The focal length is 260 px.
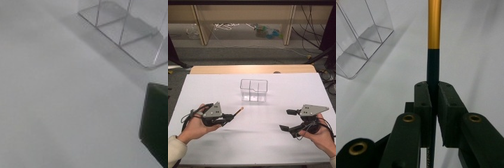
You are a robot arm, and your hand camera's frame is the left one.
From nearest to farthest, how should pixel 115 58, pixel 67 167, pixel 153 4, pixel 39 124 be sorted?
pixel 67 167 < pixel 39 124 < pixel 153 4 < pixel 115 58

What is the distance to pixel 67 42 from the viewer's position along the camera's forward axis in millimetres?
296

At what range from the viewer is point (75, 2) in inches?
14.00

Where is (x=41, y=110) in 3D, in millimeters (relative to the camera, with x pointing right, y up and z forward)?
(-38, -23, 227)

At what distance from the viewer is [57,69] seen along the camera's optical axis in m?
0.264

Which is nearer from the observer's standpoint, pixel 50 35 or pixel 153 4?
pixel 153 4

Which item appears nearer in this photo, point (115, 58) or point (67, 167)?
point (67, 167)

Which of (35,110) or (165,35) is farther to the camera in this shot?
(165,35)

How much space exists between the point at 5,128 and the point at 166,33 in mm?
164

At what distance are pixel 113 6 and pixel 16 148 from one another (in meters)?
0.174

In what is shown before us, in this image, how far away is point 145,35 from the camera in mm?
261

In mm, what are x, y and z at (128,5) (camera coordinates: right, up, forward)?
(40, 75, 262)

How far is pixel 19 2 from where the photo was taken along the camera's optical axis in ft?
1.127

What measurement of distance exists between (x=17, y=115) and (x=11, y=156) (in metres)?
0.039

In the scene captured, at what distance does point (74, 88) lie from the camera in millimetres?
249

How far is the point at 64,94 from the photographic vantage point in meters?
0.242

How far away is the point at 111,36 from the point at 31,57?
0.092 meters

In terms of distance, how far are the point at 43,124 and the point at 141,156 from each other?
0.077m

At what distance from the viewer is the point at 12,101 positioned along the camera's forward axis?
0.228 m

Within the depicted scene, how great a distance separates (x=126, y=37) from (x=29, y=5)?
143mm

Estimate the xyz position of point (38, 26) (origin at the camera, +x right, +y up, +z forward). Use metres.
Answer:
(-0.055, 0.070, 0.311)

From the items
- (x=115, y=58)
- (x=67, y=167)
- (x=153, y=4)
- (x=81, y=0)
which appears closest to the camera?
(x=67, y=167)

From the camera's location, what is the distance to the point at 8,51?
0.898 ft
